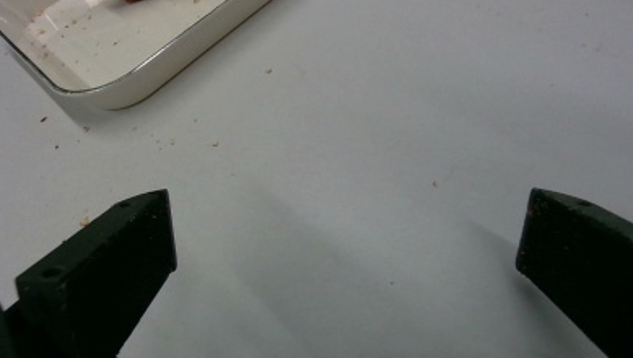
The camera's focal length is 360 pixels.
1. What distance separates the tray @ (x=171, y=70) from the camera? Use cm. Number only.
16.5
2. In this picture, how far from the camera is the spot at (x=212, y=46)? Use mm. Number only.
180
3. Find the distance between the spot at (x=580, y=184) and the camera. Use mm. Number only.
111
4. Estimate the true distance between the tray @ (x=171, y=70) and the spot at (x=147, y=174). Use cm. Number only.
5.4
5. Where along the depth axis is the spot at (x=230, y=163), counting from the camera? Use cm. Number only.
13.9
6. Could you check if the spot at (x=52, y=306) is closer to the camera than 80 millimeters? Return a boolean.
true
